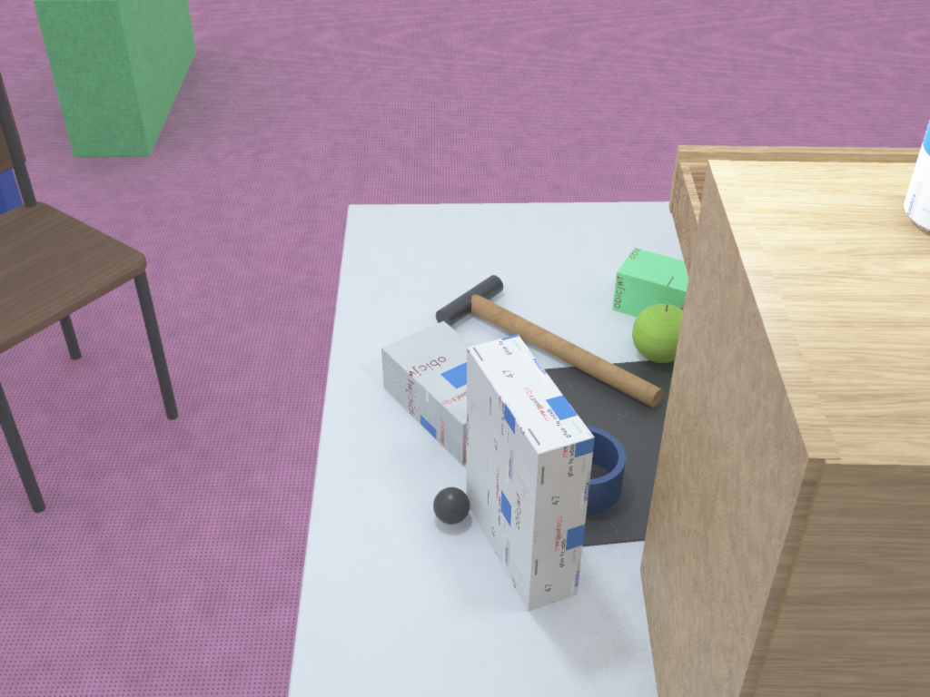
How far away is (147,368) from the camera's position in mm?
2684

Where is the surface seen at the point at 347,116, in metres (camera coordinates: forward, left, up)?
(3.810, 0.431, 0.851)

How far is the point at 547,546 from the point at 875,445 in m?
0.48

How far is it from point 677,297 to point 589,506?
0.37 meters

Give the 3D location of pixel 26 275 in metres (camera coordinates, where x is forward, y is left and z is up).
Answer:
(2.205, 0.930, 0.155)

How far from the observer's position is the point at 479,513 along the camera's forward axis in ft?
3.64

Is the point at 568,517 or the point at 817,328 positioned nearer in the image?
the point at 817,328

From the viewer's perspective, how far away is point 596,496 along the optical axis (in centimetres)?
111.1

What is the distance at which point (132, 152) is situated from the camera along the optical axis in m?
3.56

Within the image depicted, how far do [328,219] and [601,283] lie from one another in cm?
191.2

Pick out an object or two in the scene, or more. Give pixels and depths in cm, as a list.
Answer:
- box (527, 469): 93.1 cm
- ball (451, 505): 109.5 cm

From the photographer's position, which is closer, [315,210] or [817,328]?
[817,328]

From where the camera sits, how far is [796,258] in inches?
26.57

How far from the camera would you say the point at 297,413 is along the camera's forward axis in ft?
8.37

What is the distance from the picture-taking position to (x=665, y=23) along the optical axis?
4520mm

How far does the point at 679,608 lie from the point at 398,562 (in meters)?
0.33

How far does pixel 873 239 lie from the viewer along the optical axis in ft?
2.27

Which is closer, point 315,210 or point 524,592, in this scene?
point 524,592
